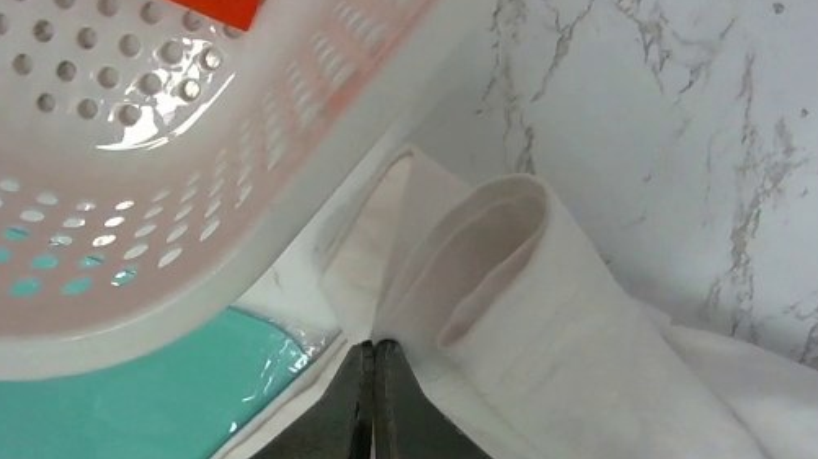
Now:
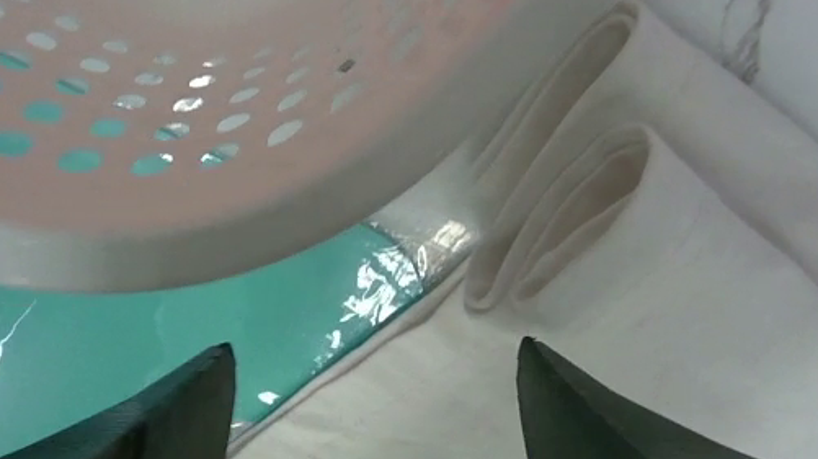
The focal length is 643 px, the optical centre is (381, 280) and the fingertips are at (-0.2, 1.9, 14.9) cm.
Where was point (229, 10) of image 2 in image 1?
[133, 166]
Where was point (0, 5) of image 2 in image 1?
out of view
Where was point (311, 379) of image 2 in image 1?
[222, 445]
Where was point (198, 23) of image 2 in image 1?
[110, 177]
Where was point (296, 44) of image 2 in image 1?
[183, 190]
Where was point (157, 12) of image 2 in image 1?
[78, 171]
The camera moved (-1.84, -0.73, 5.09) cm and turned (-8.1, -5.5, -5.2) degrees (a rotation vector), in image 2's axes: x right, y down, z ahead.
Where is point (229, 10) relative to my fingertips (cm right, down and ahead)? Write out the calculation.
In image 1: (133, 166)
Lens distortion: small
With the camera's turn undone = (133, 166) rotated by (8.1, 5.5, 5.2) degrees = (209, 55)
Shift in y = 55 - 10 = 45 px
Pixels from centre = 55 - 280 = -225 px
Depth = (focal length × move down - pixels from centre × move ahead) / shift = (643 × (-0.73) - (-225) × 5.09) / 45 = (-469.39 - (-1145.25)) / 45 = 675.86 / 45 = 15.0 cm
Right of the camera = (x - centre x) × depth / focal length = (229 - 381) × 15.0 / 643 = -3.5 cm
Down from the camera = (y - centre y) × depth / focal length = (10 - 280) × 15.0 / 643 = -6.3 cm
From the fingertips = (right, down, depth) - fingertips = (-3.5, -6.3, 15.0) - (-0.2, 1.9, 14.9) = (-3.3, -8.2, 0.1) cm
Between the fingers? no
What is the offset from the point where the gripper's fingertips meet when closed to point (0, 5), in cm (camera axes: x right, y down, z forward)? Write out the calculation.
In image 1: out of view, so can't triangulate
Depth ≈ 13.2 cm
Right of the camera = (x - centre x) × depth / focal length = (0 - 381) × 13.2 / 643 = -7.8 cm
Down from the camera = (y - centre y) × depth / focal length = (5 - 280) × 13.2 / 643 = -5.6 cm
From the fingertips = (right, down, depth) - fingertips = (-7.8, -5.6, 13.2) - (-0.2, 1.9, 14.9) = (-7.6, -7.5, -1.7) cm
Between the fingers? no
